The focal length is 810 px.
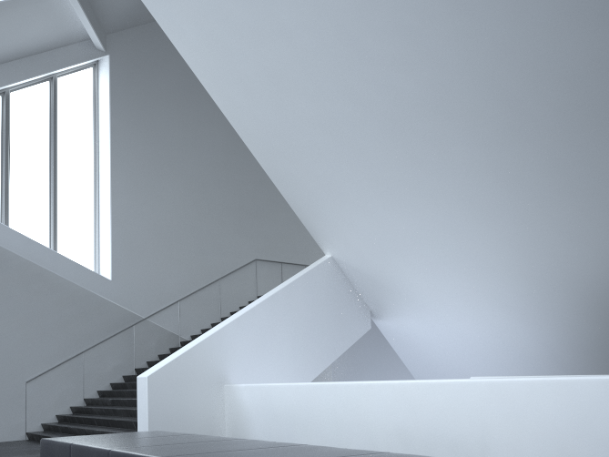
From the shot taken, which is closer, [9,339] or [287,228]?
[9,339]

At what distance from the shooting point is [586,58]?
26.7 feet

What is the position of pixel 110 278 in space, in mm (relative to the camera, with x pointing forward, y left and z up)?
(19840, 4817, -1231)

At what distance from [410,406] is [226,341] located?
4924 millimetres

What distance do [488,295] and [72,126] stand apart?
11765 mm

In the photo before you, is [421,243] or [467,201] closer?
[467,201]

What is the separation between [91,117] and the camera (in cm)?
2087

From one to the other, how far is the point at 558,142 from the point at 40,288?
42.0 ft

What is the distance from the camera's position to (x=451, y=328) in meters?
16.1

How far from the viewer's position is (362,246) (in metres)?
15.7

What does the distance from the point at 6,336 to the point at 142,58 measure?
841cm

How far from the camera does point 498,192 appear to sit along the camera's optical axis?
36.3 feet

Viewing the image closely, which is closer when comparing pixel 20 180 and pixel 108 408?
pixel 108 408

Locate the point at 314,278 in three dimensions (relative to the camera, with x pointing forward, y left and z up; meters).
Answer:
(16.48, -0.20, -1.02)

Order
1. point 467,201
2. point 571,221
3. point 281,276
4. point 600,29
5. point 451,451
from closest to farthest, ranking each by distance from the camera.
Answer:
point 600,29
point 451,451
point 571,221
point 467,201
point 281,276

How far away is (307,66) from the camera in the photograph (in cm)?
1169

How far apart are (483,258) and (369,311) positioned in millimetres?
5812

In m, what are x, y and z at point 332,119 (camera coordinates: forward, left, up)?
(12.44, -0.43, 1.65)

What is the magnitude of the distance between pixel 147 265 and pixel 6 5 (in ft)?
23.4

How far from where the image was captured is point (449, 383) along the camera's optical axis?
29.7 ft

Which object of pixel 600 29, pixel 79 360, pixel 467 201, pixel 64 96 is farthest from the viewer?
pixel 64 96

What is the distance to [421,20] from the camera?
30.5ft

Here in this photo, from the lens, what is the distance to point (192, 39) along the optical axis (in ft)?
43.8
